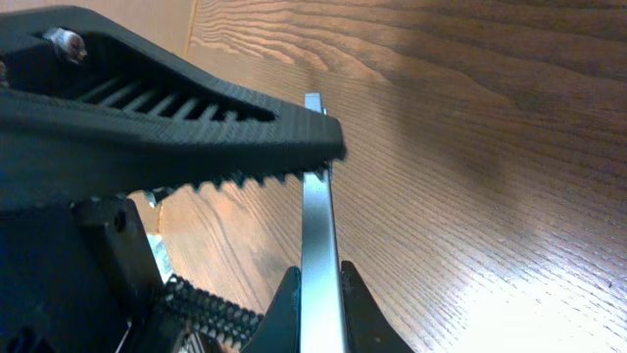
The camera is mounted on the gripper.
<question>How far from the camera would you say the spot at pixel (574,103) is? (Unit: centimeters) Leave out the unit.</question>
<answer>13.7</answer>
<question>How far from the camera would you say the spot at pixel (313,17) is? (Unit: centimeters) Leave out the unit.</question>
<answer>30.4</answer>
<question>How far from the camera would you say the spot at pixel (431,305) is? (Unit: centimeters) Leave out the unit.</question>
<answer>18.4</answer>
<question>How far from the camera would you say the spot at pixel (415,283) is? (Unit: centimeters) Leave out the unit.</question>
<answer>19.4</answer>
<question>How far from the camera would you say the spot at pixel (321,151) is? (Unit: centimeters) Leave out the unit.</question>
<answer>6.1</answer>
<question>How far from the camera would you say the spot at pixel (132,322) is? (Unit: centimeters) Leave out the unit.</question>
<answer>12.5</answer>
